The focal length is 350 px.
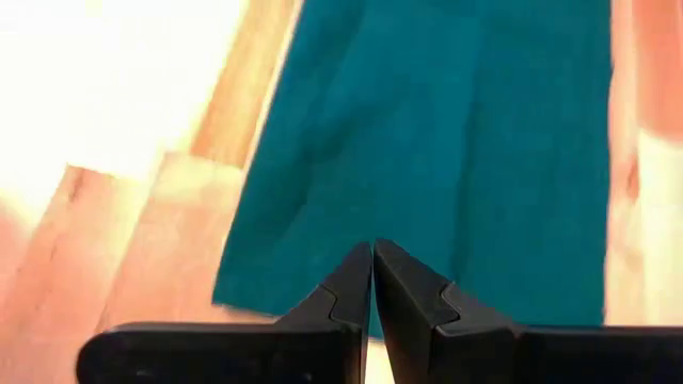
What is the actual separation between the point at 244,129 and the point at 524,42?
213mm

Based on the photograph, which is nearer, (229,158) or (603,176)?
(229,158)

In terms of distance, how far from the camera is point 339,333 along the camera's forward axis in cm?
3.4

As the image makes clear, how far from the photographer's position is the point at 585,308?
0.21 metres

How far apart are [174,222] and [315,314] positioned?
146 mm

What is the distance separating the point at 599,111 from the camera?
252mm

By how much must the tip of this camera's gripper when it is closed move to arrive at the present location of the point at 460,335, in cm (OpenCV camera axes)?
(0.7, 0.2, -5.9)

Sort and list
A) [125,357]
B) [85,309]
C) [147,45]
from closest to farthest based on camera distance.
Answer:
[125,357], [85,309], [147,45]

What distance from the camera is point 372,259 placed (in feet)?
0.30

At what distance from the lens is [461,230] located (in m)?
0.21

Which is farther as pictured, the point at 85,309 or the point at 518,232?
the point at 518,232

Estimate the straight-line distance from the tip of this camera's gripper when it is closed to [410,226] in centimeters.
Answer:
9.7

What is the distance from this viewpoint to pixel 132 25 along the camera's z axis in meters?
0.20

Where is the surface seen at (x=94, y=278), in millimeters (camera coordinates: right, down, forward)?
(-122, 41, 167)

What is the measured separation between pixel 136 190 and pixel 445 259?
0.572ft

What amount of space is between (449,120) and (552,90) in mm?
89

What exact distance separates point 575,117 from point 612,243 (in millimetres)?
91

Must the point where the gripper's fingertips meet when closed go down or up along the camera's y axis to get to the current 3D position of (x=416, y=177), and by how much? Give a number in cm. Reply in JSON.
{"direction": "up", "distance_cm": 3.0}

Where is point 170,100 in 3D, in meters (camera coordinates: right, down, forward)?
(-0.099, -0.054, 0.195)

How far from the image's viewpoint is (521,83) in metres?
0.24

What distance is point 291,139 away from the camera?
20.2 cm

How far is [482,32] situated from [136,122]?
237mm

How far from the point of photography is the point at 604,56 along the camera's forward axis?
0.875ft

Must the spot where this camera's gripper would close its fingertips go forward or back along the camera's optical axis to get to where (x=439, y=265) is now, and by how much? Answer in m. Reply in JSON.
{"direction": "forward", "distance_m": 0.090}

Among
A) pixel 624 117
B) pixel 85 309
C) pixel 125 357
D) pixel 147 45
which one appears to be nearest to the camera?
pixel 125 357

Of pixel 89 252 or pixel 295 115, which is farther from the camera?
pixel 295 115

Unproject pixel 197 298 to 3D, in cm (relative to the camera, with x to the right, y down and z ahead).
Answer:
(-7.4, 5.2, 17.3)
